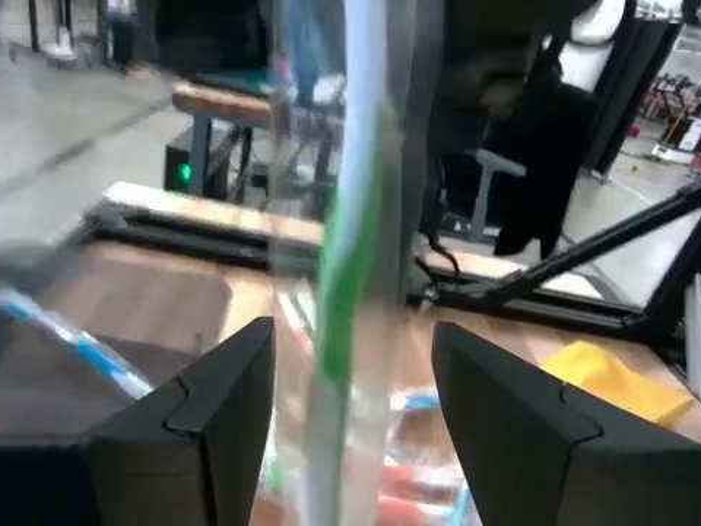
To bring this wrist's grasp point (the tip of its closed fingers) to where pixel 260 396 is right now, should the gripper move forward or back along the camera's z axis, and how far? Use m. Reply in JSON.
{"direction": "back", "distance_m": 0.026}

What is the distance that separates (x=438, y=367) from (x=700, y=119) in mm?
5542

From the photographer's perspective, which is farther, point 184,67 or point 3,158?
point 3,158

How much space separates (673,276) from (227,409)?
69.6cm

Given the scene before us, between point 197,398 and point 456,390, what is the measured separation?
0.049 meters

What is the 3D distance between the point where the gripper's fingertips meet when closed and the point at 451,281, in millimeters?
557

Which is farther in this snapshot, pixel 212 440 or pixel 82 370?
pixel 82 370

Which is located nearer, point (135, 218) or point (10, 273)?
point (10, 273)

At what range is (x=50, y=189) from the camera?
2.613 m

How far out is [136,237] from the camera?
22.33 inches

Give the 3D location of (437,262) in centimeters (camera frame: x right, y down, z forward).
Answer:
(12.3, -0.1, 69.0)

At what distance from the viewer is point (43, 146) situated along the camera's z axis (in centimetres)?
312.3

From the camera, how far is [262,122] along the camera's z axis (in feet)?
5.254

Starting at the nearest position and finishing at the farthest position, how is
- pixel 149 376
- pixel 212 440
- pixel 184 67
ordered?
pixel 212 440 → pixel 184 67 → pixel 149 376

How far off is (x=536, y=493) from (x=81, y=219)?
2.011ft

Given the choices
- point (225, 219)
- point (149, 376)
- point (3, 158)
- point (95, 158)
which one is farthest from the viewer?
point (95, 158)

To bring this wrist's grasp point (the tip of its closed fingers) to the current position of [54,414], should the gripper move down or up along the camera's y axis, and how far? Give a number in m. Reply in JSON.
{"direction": "down", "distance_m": 0.078}

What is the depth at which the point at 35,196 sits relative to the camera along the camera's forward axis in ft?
8.170

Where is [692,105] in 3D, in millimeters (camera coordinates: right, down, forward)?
(3089, -1421, 4498)

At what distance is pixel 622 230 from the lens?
23.07 inches

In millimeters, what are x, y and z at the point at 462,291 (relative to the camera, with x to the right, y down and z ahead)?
(143, 37, 623)

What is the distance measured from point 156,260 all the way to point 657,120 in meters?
5.307

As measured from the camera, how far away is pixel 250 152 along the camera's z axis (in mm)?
2735

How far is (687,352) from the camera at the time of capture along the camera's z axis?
60.3 cm

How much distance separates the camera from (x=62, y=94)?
4325 mm

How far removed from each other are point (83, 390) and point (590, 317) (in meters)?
0.611

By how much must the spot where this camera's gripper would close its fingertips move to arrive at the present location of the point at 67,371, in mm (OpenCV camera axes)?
(-228, 67, 250)
